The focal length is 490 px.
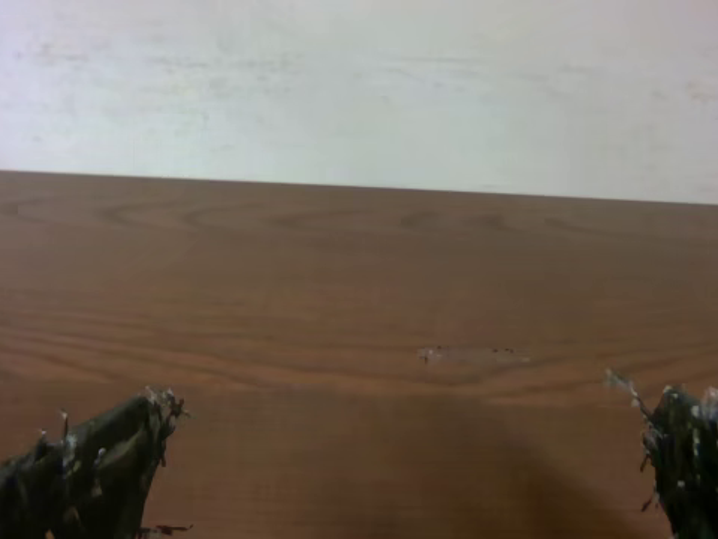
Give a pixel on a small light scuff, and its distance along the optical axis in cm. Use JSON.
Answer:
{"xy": [467, 355], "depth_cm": 35.3}

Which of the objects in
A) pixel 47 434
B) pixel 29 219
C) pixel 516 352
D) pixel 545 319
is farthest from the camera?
pixel 29 219

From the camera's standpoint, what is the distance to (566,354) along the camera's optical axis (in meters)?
0.353

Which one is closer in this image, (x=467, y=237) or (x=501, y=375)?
(x=501, y=375)

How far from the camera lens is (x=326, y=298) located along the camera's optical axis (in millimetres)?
416

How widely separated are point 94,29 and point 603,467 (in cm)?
63.7

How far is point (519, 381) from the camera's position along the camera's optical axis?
330 mm

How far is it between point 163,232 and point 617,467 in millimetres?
451

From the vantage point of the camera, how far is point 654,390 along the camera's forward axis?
0.320m

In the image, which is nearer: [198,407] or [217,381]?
[198,407]

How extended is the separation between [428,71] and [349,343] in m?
0.336

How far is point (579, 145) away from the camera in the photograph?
56.1cm

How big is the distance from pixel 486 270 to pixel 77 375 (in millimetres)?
337

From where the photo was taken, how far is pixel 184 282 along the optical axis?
43.7 centimetres

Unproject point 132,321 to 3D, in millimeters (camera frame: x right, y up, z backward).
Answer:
(-175, -40, -390)

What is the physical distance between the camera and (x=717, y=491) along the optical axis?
74mm

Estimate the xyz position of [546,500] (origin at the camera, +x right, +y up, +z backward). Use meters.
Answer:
(0.102, -0.125, -0.255)

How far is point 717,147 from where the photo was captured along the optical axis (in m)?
0.544
